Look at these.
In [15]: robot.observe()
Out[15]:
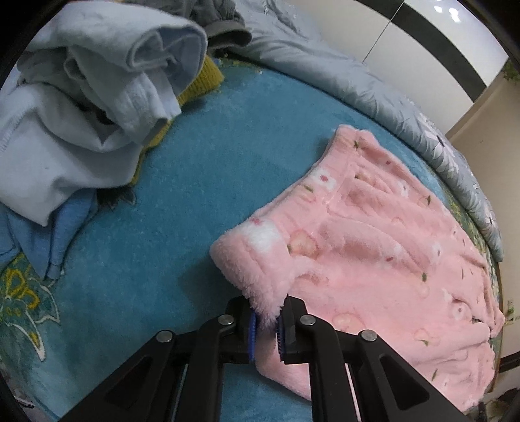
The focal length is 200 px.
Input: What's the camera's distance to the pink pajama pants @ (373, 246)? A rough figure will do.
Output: 17cm
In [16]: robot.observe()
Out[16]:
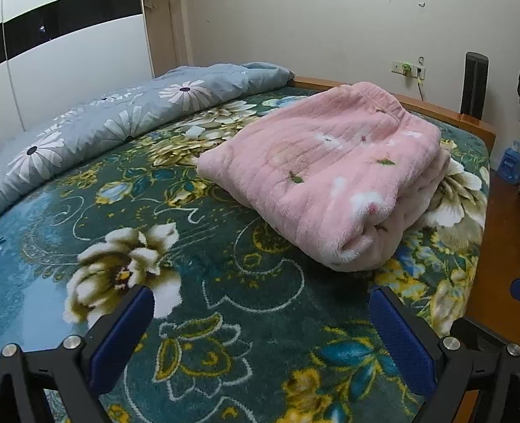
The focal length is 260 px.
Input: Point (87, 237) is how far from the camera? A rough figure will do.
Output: 30cm
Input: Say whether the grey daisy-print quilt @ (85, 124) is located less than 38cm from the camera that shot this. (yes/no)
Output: no
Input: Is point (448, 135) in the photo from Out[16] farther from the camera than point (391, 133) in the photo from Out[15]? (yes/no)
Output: yes
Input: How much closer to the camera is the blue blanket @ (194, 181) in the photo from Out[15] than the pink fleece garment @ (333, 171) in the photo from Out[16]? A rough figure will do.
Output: 6cm
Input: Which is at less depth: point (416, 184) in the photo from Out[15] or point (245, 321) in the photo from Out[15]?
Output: point (245, 321) in the photo from Out[15]
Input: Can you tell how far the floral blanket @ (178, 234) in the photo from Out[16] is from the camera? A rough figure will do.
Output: 29cm
